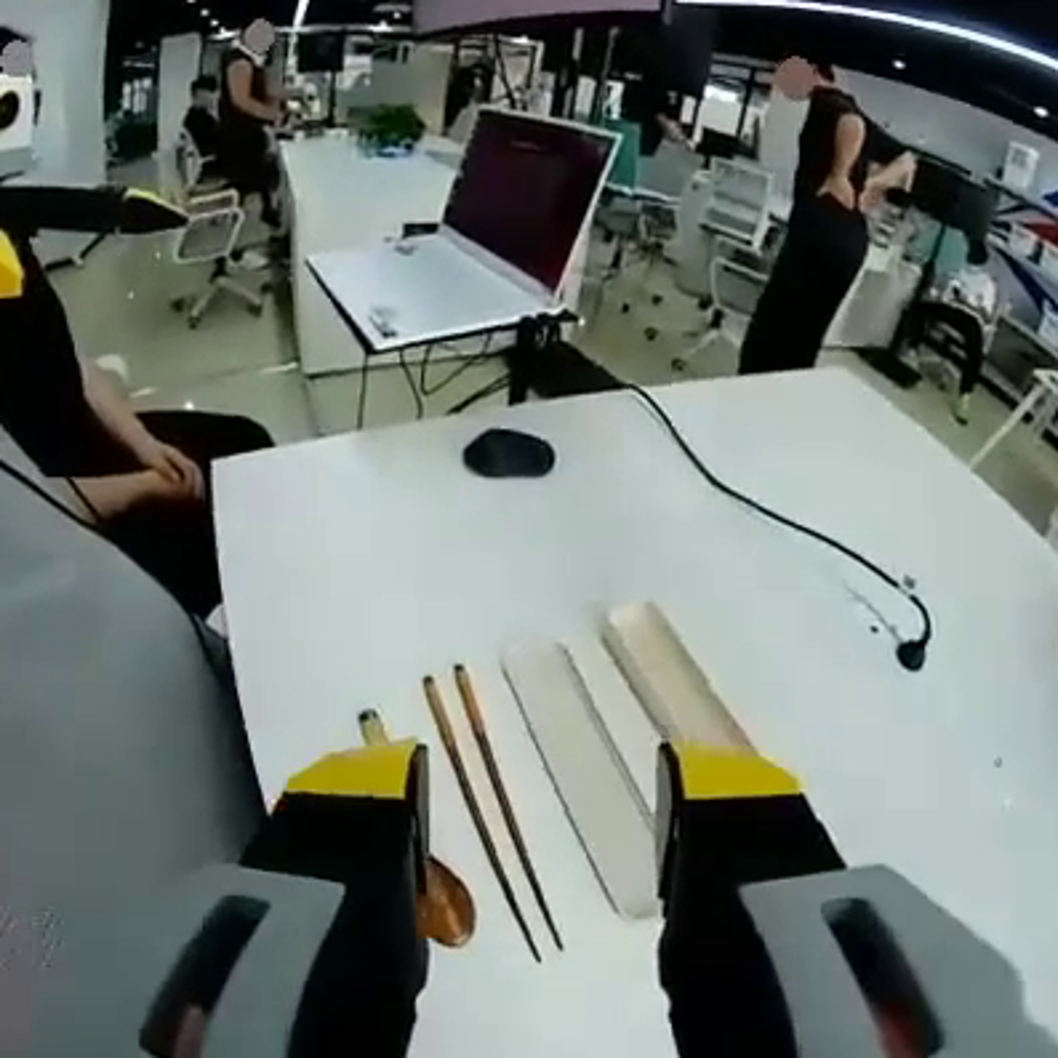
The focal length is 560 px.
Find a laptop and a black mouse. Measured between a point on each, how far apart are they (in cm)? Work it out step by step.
Laptop: at (491, 265), depth ≈ 79.2 cm
Black mouse: at (497, 457), depth ≈ 62.0 cm
Difference across the image ≈ 30.2 cm
Depth difference = 79.2 − 62.0 = 17.2 cm
Straight-line distance = √(difference across the image² + depth difference²) = √(30.2² + 17.2²) = 34.8 cm
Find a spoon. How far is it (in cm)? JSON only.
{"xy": [443, 904], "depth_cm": 28.2}
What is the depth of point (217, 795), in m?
0.338
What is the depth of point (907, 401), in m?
3.163
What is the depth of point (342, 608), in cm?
45.8
